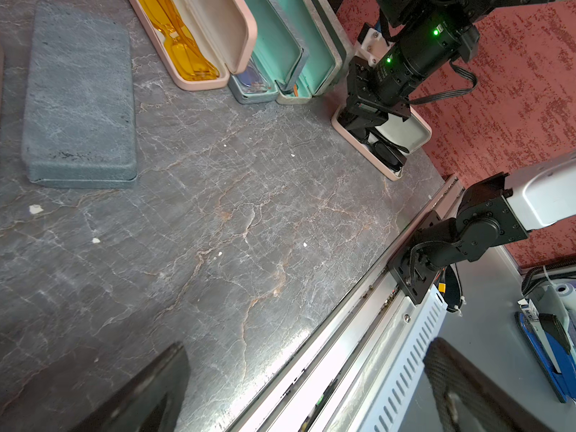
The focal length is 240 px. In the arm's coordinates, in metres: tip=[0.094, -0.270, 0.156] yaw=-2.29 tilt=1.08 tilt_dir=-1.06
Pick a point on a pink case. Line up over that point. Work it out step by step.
Pink case: pixel (221, 23)
Where the gripper would land: (215, 357)
Gap right in the image ≈ -0.069 m (as if seen from straight overhead; perspective puts the point's pixel right of the landing spot)
Gap up in the image ≈ 0.363 m
Image right, in the arm's axes = (cos(yaw), sin(yaw)) = (cos(-2.29), sin(-2.29)) = (-0.659, -0.752)
Image up, in the arm's axes = (-sin(yaw), cos(yaw)) = (0.752, -0.659)
Move = gap right × image right + gap up × image up = -0.069 × (-0.659, -0.752) + 0.363 × (0.752, -0.659) = (0.318, -0.187) m
Target = tip + move = (0.094, -0.270) + (0.318, -0.187) = (0.412, -0.457) m
Distance to move = √(0.318² + (-0.187)²) = 0.369 m
Lined up to begin with (within 0.02 m)? 0.369 ≥ 0.02, so no
